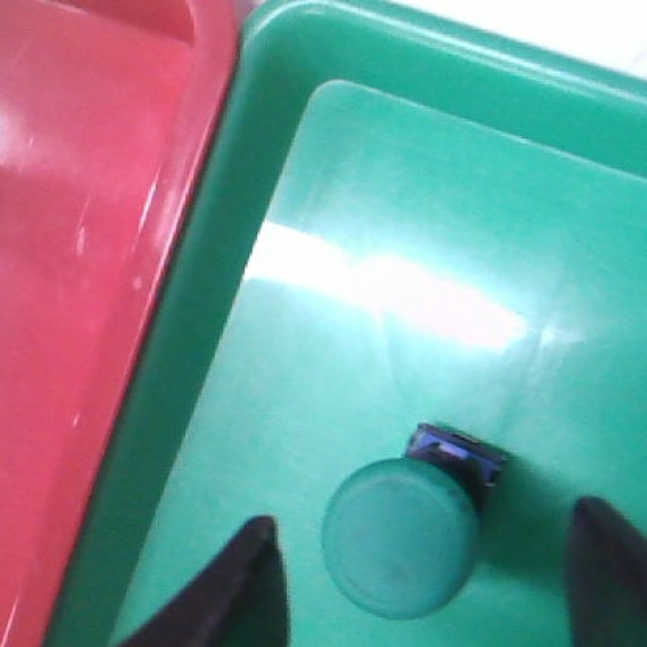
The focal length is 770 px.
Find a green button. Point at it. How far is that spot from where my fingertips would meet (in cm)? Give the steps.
Where the fingertips would meet: at (437, 566), depth ≈ 11.7 cm
Green button: at (399, 530), depth ≈ 18.2 cm
Ahead = object depth − fingertip depth = 18.2 − 11.7 = 6.5 cm
Right of the fingertips ≈ -0.7 cm
Down from the fingertips ≈ 1.0 cm
Straight-line distance = √(ahead² + right² + down²) = √(6.5² + (-0.7)² + 1.0²) = 6.6 cm
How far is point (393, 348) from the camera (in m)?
0.260
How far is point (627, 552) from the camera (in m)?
0.095
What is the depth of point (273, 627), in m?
0.098
